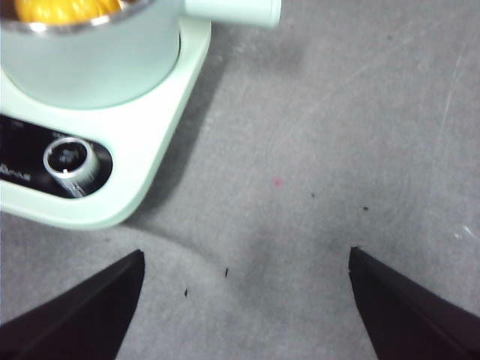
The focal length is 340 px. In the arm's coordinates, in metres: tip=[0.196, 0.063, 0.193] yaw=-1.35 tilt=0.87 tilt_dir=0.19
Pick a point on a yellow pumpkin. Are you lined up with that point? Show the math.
Yellow pumpkin: at (55, 14)
Where the gripper would land if it went straight down: (235, 318)
Gap right in the image ~ -0.143 m
Gap up in the image ~ 0.197 m
Image right, in the arm's axes = (cos(yaw), sin(yaw)) = (cos(-1.35), sin(-1.35)) = (0.219, -0.976)
Image up, in the arm's axes = (-sin(yaw), cos(yaw)) = (0.976, 0.219)
Move = gap right * image right + gap up * image up = -0.143 * (0.219, -0.976) + 0.197 * (0.976, 0.219) = (0.161, 0.183) m
Target = tip + move = (0.196, 0.063) + (0.161, 0.183) = (0.357, 0.246) m
Distance to move = sqrt(0.161**2 + 0.183**2) = 0.244 m
Lined up (within 0.02 m)? 0.244 >= 0.02, so no
